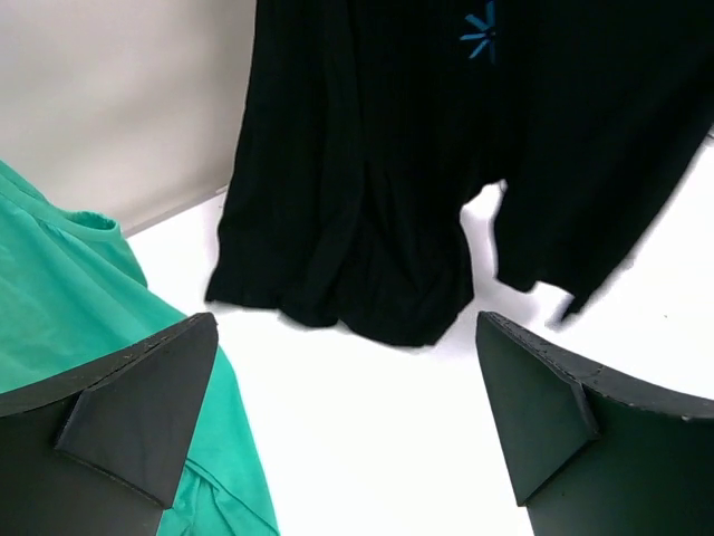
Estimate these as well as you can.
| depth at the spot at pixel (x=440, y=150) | 0.464 meters |
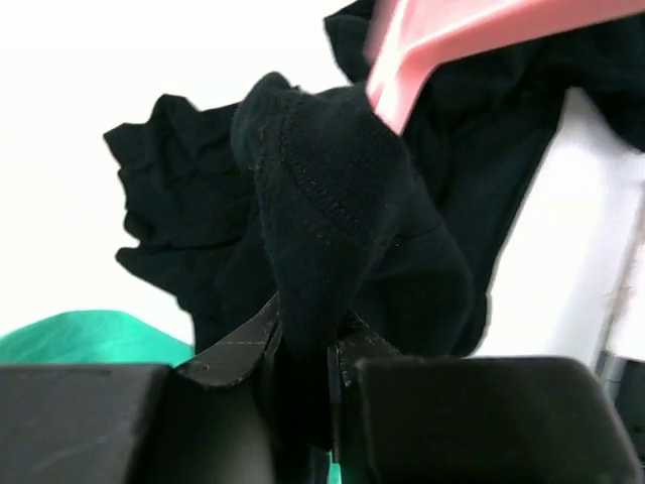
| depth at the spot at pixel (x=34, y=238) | 0.433 meters |
